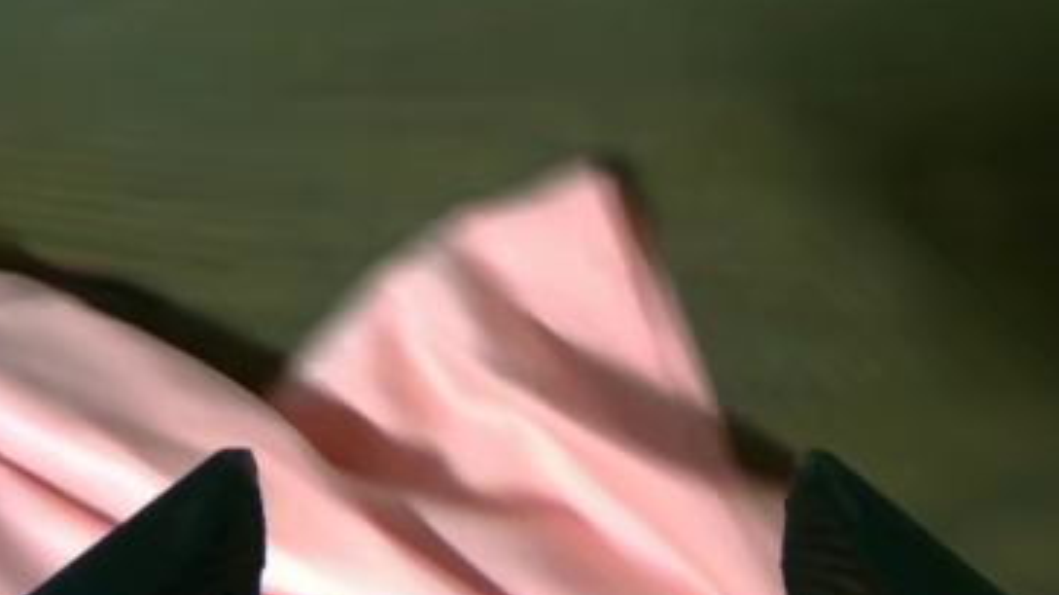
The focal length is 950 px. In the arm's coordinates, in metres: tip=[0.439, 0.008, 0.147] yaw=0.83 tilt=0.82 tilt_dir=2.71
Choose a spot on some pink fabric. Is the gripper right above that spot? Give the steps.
Pink fabric: at (526, 532)
Spot straight below the gripper: (721, 525)
Error right in the image ≈ -0.049 m
Error up in the image ≈ -0.001 m
Image right, in the arm's axes = (cos(yaw), sin(yaw)) = (cos(0.83), sin(0.83)) = (0.675, 0.738)
Image up, in the arm's axes = (-sin(yaw), cos(yaw)) = (-0.738, 0.675)
Move = error right · image right + error up · image up = -0.049 · (0.675, 0.738) + (-0.001) · (-0.738, 0.675) = (-0.032, -0.037) m
New position = tip + move = (0.439, 0.008) + (-0.032, -0.037) = (0.407, -0.029) m
Distance to move = √((-0.032)² + (-0.037)²) = 0.049 m
Lined up (within 0.02 m)? 0.049 ≥ 0.02, so no
